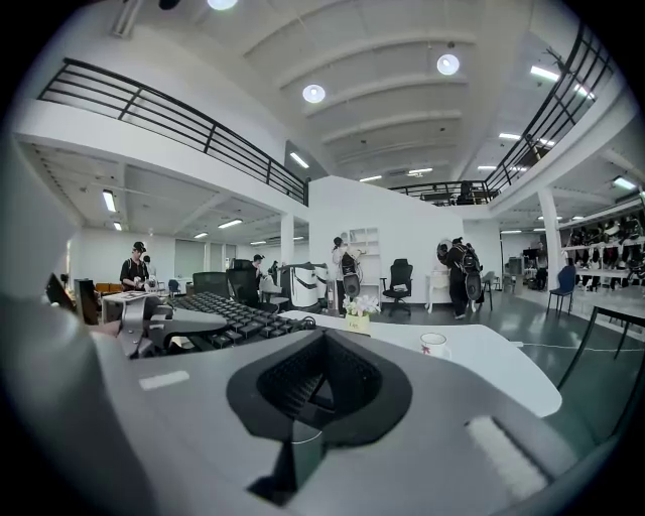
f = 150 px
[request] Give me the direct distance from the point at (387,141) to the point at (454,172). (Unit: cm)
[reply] 339 centimetres
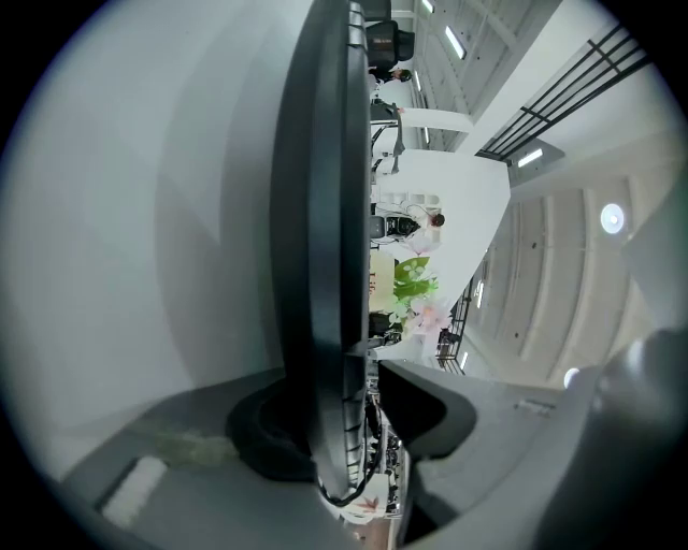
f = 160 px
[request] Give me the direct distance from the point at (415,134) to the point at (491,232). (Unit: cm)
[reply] 373 centimetres
